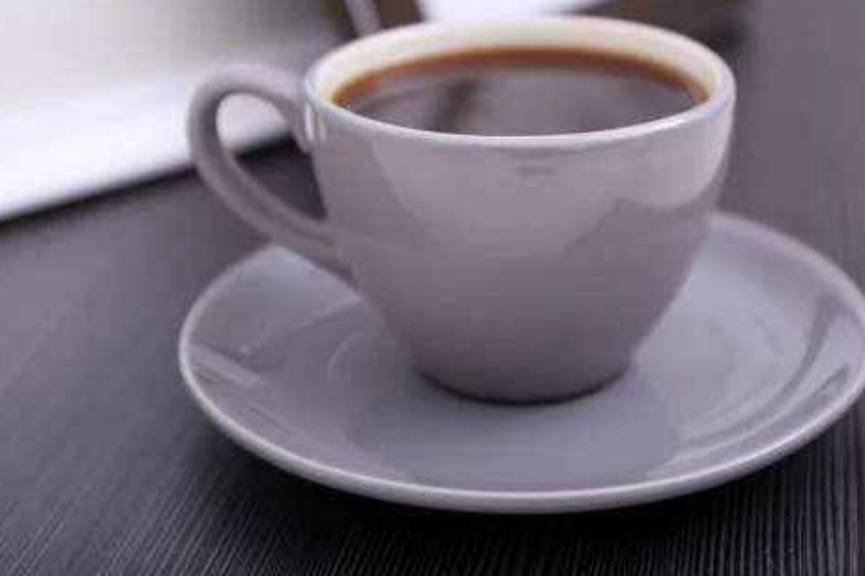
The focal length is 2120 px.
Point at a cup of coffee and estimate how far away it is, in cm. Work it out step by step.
Pixel: (500, 187)
Opposite edges: (193, 158), (714, 206)
Size in the image = √((714 − 193)² + (206 − 158)²) = 523 px
Physical size ≈ 10.6 cm
Depth = focal length × physical size / size in the image = 2120 × 10.6 / 523 = 43.0 cm
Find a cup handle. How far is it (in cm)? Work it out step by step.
Pixel: (238, 178)
Opposite edges: (218, 72), (347, 279)
Size in the image = √((347 − 218)² + (279 − 72)²) = 244 px
Physical size ≈ 5.3 cm
Depth = focal length × physical size / size in the image = 2120 × 5.3 / 244 = 46.0 cm
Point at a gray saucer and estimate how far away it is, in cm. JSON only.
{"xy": [540, 457], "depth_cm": 41.8}
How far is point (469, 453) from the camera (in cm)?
41.8
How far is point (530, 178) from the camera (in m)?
0.41
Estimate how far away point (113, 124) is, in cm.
56.0
